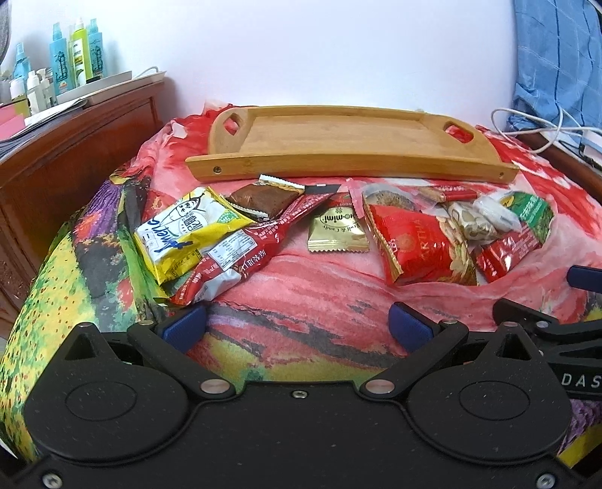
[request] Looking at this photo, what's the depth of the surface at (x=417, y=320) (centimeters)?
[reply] Its depth is about 10.5cm.
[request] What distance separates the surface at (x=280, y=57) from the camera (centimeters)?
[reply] About 55.4cm from the camera.
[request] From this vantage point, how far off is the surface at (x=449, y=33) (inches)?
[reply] Looks like 19.3in.
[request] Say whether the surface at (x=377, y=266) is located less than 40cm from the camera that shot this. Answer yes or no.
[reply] yes
